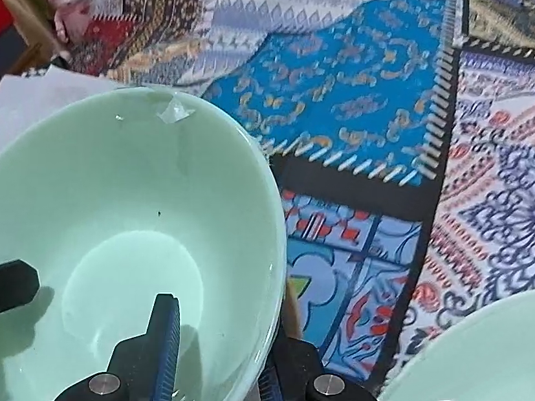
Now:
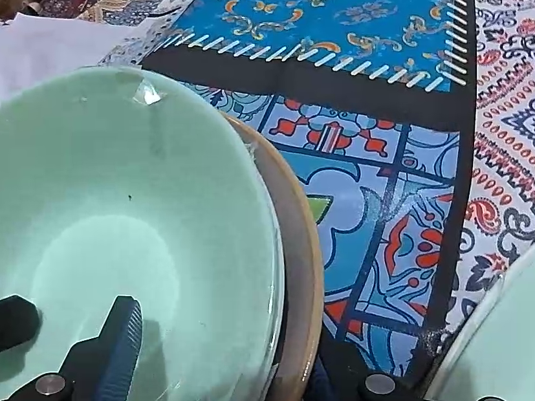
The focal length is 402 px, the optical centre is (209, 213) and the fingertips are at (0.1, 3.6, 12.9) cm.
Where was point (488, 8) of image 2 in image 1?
[468, 99]
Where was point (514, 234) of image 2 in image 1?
[450, 312]
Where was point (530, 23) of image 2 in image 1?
[502, 115]
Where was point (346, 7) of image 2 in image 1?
[341, 101]
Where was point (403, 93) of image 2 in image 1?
[379, 187]
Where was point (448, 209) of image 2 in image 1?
[401, 290]
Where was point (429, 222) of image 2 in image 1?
[384, 300]
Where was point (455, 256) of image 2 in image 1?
[400, 328]
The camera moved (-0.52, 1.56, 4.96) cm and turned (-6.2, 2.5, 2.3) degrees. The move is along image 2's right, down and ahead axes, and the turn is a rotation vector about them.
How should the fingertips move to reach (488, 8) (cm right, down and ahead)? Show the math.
Match in image 1: (468, 99)
Lens distortion: too large to triangulate
Depth by eye ≈ 18.2 cm
Right of the camera ≈ 17.6 cm
Down from the camera ≈ -13.0 cm
Offset = (right, down, depth) − fingertips = (17.6, -13.0, 18.2) − (0.1, 3.6, 12.9) = (17.5, -16.6, 5.3) cm
Between the fingers? no
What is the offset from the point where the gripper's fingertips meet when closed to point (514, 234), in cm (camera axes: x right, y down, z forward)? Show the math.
Match in image 1: (450, 312)
Lens distortion: too large to triangulate
Depth by eye ≈ 11.3 cm
Right of the camera ≈ 10.9 cm
Down from the camera ≈ 0.8 cm
Offset = (right, down, depth) − fingertips = (10.9, 0.8, 11.3) − (0.1, 3.6, 12.9) = (10.8, -2.8, -1.6) cm
Between the fingers? no
